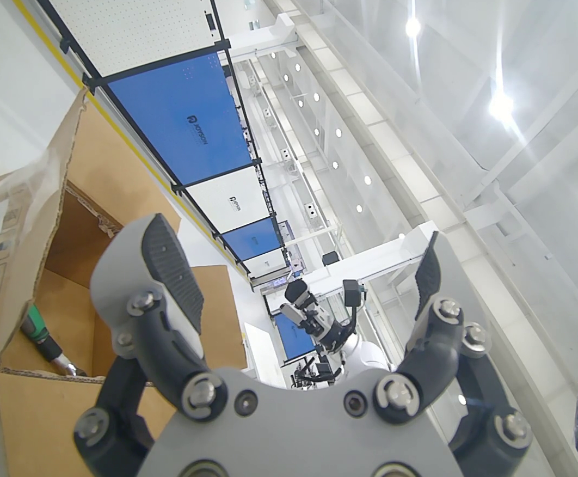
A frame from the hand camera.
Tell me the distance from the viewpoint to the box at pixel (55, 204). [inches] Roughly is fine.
7 in

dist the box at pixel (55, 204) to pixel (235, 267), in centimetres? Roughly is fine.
559 cm

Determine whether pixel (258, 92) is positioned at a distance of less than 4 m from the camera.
No

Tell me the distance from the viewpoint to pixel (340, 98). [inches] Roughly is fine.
276 in

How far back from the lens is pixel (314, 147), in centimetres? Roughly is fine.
816 cm

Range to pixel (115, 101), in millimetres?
2192 mm

